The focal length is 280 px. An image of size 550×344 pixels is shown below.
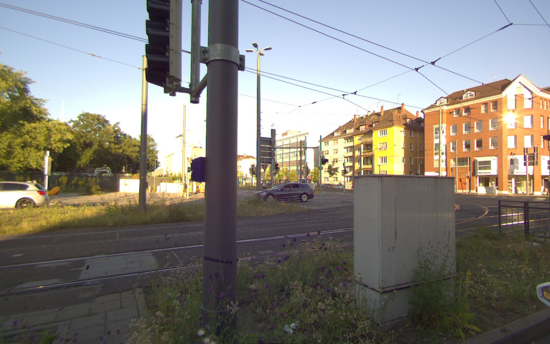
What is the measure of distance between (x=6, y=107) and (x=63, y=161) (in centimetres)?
2412

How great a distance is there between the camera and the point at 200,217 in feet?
34.9

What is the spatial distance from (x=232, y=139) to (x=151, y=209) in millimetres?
11536

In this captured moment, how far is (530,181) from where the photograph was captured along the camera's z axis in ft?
158

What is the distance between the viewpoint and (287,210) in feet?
44.7

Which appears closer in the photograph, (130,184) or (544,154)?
(130,184)

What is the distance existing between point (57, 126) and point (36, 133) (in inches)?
131

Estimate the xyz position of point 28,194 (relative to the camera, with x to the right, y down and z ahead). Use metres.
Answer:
(-12.06, 0.93, 13.65)

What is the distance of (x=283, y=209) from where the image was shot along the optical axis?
547 inches

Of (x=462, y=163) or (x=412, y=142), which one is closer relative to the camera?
(x=462, y=163)

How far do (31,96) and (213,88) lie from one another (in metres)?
63.7

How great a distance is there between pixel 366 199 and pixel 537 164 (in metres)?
63.5

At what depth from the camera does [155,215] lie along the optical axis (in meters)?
10.1

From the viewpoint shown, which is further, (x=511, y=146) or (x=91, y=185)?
(x=511, y=146)

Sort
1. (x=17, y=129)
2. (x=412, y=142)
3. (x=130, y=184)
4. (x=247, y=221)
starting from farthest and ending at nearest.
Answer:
1. (x=412, y=142)
2. (x=17, y=129)
3. (x=130, y=184)
4. (x=247, y=221)

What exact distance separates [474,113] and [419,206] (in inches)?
2459

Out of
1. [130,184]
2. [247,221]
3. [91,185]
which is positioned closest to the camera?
[247,221]

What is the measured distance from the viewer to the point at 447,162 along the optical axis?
187ft

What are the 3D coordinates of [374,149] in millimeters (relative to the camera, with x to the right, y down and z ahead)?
(24523, -5974, 71058)

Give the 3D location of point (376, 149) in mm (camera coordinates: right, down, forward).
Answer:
(24826, -5928, 70526)

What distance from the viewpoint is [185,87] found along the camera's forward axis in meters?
3.26

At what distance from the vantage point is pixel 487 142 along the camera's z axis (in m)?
51.4

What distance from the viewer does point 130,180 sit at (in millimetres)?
40122
